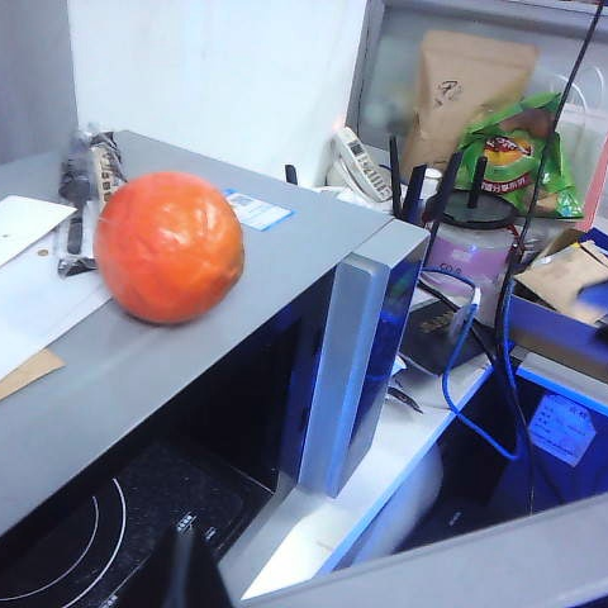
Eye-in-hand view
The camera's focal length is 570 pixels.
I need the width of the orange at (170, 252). 7.2 centimetres.
